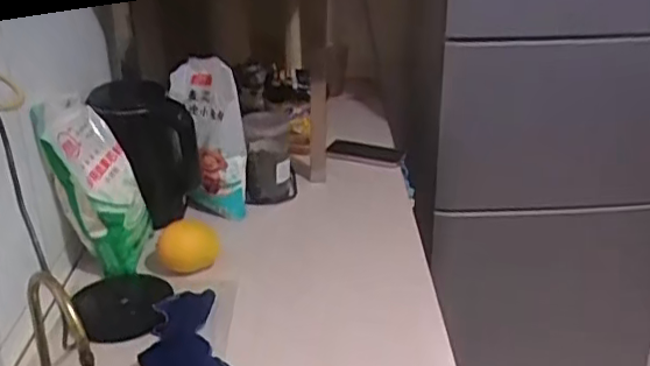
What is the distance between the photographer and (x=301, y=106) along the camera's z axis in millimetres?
1292

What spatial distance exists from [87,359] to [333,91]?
1207 mm

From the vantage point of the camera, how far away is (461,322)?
61.96 inches

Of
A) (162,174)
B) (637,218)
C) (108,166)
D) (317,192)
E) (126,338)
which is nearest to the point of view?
(126,338)

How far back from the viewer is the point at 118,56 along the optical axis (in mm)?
1126

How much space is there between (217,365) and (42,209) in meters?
0.33

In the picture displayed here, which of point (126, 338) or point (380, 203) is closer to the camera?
point (126, 338)

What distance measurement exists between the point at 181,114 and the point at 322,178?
1.048ft

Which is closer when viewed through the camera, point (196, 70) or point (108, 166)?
point (108, 166)

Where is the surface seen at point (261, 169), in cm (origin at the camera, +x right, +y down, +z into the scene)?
(-10.7, -2.2, 113.1)

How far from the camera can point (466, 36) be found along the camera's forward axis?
3.783ft

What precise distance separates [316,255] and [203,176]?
237 mm

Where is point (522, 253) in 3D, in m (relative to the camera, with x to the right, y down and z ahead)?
(0.422, 0.151, 1.441)

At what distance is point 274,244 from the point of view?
1.15m

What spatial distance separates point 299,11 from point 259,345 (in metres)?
0.74

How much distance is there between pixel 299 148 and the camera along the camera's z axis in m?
1.22

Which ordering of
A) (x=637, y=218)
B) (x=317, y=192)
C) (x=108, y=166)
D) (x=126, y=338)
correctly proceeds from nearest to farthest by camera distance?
1. (x=126, y=338)
2. (x=108, y=166)
3. (x=317, y=192)
4. (x=637, y=218)

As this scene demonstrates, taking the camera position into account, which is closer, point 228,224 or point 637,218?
point 228,224

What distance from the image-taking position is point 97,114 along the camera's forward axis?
0.98 m

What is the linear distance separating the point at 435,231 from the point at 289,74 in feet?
1.43

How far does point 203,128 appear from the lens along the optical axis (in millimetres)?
1088

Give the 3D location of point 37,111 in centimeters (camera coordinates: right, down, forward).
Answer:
(-36.3, -9.0, 85.1)

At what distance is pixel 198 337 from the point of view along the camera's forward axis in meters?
0.85
